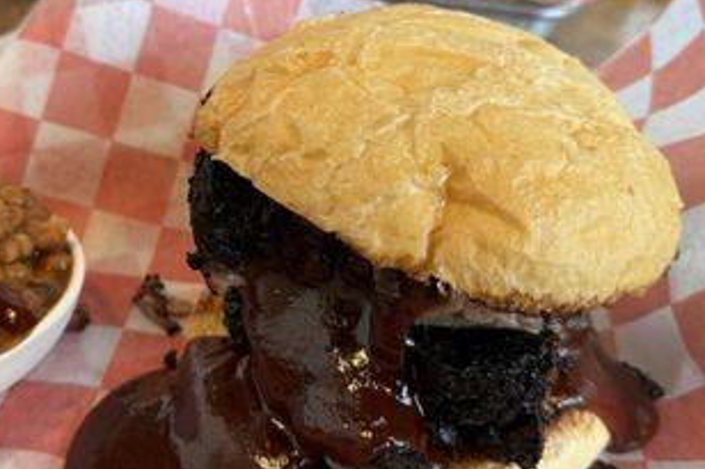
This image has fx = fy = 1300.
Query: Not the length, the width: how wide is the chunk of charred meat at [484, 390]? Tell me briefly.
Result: The physical width of the chunk of charred meat at [484, 390] comes out to 3.6 cm.
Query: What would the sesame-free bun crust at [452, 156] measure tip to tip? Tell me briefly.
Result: At full length, the sesame-free bun crust at [452, 156] measures close to 10.3 cm.
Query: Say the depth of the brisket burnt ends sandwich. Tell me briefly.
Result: From the lens, the brisket burnt ends sandwich is about 28.0 cm away.
